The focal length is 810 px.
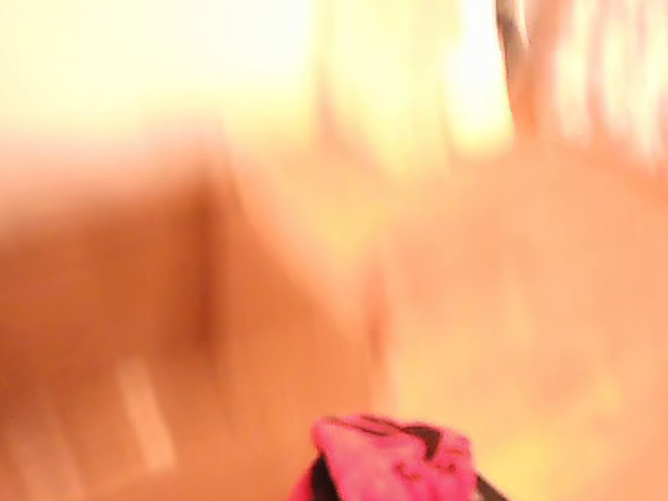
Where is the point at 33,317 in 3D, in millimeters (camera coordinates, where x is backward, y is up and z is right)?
(-297, -24, -107)

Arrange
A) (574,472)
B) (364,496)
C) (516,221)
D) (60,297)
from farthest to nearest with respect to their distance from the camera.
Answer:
(516,221) > (574,472) > (60,297) > (364,496)

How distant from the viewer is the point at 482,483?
12.1 centimetres

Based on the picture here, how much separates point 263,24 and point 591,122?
285 millimetres

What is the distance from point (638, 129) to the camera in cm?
69.2

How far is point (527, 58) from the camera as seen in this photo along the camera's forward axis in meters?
0.75

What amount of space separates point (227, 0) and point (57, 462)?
14.76 inches

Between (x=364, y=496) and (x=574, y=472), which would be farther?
(x=574, y=472)

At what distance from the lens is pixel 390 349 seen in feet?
1.52

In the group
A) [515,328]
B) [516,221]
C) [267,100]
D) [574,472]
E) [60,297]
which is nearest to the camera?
[60,297]

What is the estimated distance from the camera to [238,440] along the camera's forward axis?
1.117 feet

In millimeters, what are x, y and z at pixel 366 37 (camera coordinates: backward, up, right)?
(-629, 160, 25)

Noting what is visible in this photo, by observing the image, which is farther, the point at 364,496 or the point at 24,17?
the point at 24,17

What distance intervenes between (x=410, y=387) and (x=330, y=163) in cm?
21.9

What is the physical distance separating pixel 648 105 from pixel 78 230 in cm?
54.0

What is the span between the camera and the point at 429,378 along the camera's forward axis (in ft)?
1.48

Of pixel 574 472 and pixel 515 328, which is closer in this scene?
pixel 574 472

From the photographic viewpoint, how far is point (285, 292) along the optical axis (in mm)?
266

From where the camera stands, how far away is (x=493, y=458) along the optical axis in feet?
1.35

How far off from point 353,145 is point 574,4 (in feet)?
0.79

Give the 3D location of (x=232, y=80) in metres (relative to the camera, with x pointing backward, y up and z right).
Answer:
(-0.639, 0.128, -0.076)

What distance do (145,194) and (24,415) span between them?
105mm

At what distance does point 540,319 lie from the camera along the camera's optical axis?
49.6 cm
